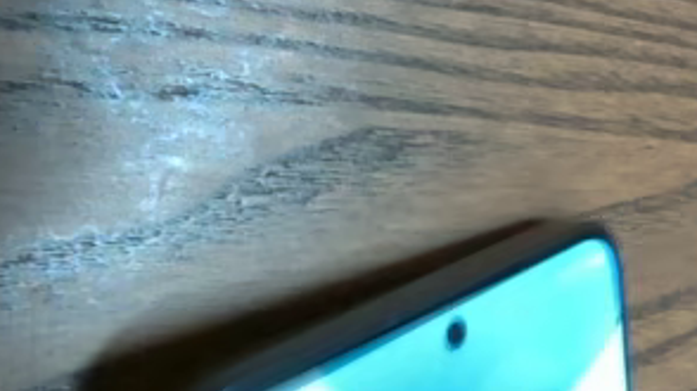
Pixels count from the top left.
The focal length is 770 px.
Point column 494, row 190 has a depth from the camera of 0.112 m.
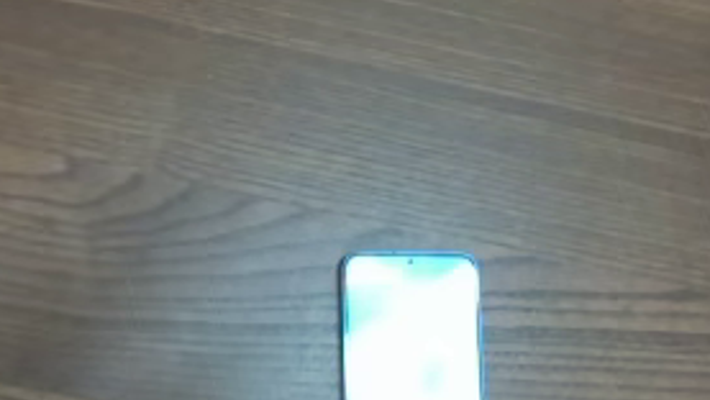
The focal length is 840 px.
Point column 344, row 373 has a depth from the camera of 0.440 m.
